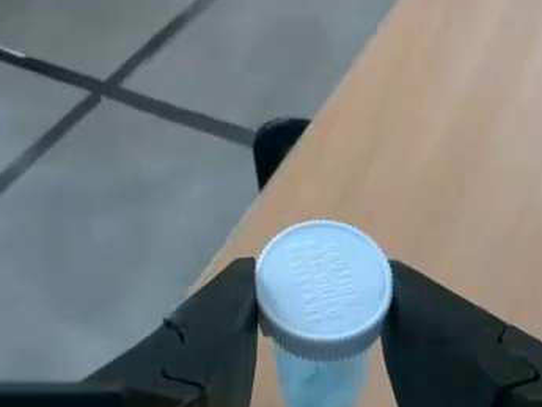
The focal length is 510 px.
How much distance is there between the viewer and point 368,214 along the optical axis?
0.209 meters

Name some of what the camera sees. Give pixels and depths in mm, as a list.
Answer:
- blue-grey medicine bottle (321, 321): 90 mm

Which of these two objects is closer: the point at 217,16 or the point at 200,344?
the point at 200,344

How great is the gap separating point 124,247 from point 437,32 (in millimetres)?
1311

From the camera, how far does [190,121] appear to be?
1.767 metres

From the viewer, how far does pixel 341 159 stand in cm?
23.0

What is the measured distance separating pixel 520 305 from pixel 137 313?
1.259 m

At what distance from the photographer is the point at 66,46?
215.1cm

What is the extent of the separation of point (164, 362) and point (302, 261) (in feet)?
0.131

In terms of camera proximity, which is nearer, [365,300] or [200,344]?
[200,344]

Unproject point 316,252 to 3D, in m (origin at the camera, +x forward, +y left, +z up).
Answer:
(0.099, -0.009, -0.009)

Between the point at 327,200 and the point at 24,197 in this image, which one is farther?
the point at 24,197

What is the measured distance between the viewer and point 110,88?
1934 mm

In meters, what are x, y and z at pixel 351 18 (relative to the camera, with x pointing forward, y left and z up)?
(2.041, -0.325, 0.751)

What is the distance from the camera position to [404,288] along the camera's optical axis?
0.296 feet

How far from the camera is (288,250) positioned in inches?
3.90

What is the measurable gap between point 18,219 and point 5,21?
4.046ft

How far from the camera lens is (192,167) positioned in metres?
1.631
